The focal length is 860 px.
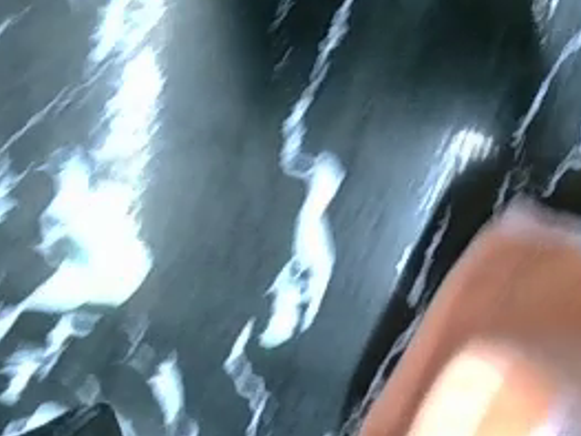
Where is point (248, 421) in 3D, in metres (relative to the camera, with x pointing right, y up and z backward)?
(-0.012, -0.058, -0.242)

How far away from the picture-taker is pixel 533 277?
0.203m

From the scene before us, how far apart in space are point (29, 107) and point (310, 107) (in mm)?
64

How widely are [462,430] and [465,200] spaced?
55mm

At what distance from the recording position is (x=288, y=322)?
22.7 cm

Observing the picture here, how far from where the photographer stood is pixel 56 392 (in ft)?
0.797

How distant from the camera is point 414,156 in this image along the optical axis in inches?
8.03

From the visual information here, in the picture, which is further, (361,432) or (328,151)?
(361,432)

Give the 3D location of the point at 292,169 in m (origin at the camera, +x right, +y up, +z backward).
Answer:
(0.001, 0.011, -0.208)

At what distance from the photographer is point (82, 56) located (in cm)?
20.1

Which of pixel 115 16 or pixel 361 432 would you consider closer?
pixel 115 16

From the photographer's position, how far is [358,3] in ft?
0.624

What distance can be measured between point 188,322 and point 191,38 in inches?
2.90

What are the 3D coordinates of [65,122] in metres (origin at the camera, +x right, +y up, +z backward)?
(-0.051, 0.021, -0.208)

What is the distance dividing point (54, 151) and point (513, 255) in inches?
4.39

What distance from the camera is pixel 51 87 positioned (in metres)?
0.204

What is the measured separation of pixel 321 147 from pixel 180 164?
34 mm

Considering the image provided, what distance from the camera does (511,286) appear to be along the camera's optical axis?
7.93 inches

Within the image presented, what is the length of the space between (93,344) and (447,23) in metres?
0.124

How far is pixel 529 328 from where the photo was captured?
0.201m

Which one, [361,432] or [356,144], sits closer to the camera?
[356,144]
